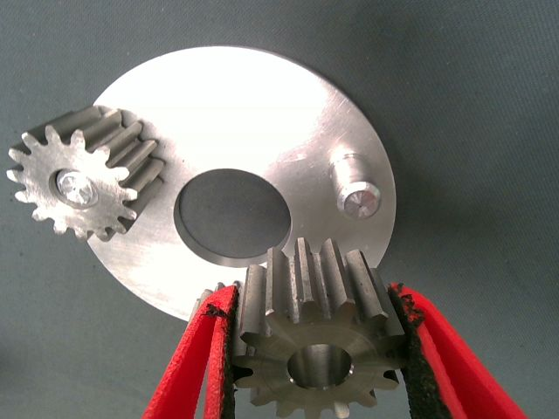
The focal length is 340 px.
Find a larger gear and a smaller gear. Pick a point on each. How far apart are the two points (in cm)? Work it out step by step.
Larger gear: at (319, 340), depth ≈ 7.6 cm
Smaller gear: at (86, 169), depth ≈ 10.4 cm
Difference across the image ≈ 8.2 cm
Depth difference = 10.4 - 7.6 = 2.8 cm
Straight-line distance = sqrt(difference across the image^2 + depth difference^2) = sqrt(8.2^2 + 2.8^2) = 8.7 cm
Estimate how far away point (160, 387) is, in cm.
6.2
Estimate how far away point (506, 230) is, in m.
0.153
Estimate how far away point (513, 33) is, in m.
0.114
